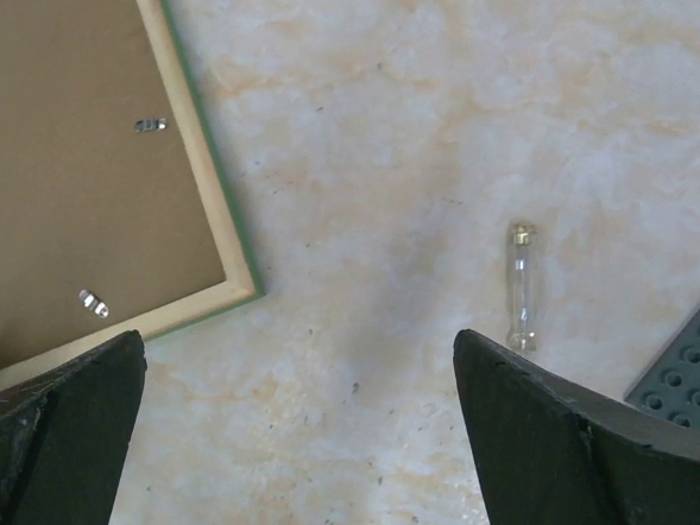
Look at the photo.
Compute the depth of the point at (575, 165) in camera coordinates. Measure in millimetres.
Approximately 317 mm.
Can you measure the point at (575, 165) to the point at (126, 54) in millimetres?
Approximately 312 mm.
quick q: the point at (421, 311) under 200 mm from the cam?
Nope.
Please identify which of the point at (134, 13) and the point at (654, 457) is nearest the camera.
The point at (654, 457).
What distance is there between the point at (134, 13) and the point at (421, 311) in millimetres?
Approximately 293 mm.
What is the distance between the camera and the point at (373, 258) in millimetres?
Approximately 323 mm.
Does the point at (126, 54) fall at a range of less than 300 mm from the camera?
Nope.
